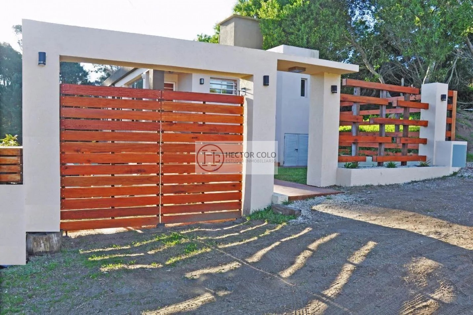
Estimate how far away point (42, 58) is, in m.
5.078
